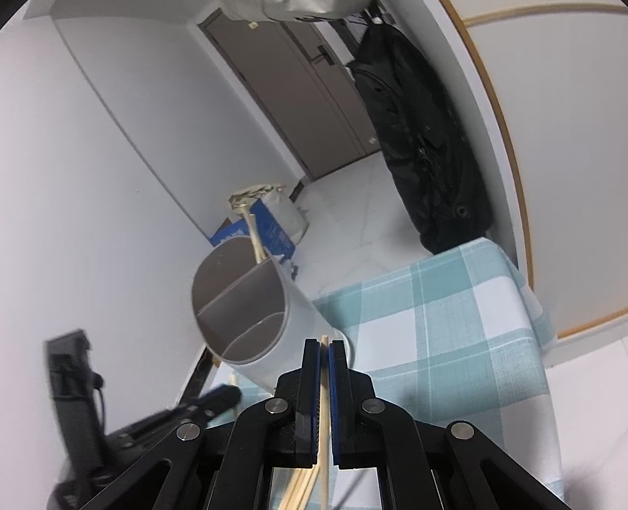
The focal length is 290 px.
Which is the more distant of pixel (171, 357) and pixel (271, 188)? -> pixel (271, 188)
Which sits closer to the camera, pixel (252, 399) or pixel (147, 214), in this frame? -> pixel (252, 399)
From this vantage point, how far off is pixel (307, 103) (mm)? Just the number. -> 2257
In three-dimensional space, how far apart are pixel (307, 103) and pixel (171, 357) (mm)? Just the number. -> 2193
Find the distance between pixel (446, 419) and the camera. (Unit: mm) Just the number. -> 190
If I'm looking through this camera, how far away is pixel (275, 347) (mm)? Just the number. -> 238
